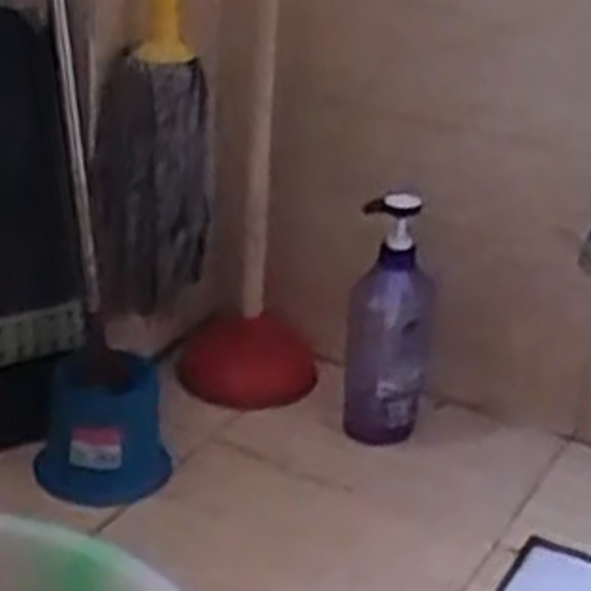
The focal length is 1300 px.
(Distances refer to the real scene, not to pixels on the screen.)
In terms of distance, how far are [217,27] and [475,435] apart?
19.06 inches

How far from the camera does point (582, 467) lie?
4.223 ft

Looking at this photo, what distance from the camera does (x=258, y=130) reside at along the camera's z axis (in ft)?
4.256

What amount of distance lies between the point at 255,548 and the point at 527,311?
36.2 centimetres

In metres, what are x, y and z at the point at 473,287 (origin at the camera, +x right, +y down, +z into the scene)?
(0.178, -0.009, 1.309)

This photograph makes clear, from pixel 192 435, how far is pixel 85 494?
5.26 inches

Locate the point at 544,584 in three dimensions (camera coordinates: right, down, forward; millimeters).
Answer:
(210, 243, 1117)

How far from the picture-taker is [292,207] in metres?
1.318

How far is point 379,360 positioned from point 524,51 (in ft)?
1.064

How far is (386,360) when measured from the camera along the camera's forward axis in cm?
126.3

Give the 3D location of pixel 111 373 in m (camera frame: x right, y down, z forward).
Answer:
(-0.176, 0.075, 1.248)

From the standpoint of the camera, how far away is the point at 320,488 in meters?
1.218

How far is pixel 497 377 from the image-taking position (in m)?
1.317

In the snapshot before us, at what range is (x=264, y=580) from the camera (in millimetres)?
1091

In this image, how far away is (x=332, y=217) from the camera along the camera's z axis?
4.350 feet

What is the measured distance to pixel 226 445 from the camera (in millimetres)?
1268

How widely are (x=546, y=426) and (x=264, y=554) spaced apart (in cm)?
34.9

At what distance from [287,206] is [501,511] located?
1.202ft
